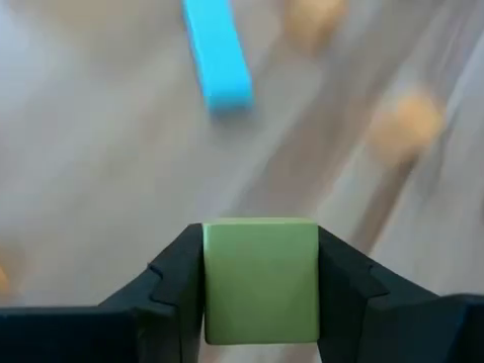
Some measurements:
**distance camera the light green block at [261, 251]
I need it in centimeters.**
8.4 centimeters

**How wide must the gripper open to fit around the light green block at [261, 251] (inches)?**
1.1 inches

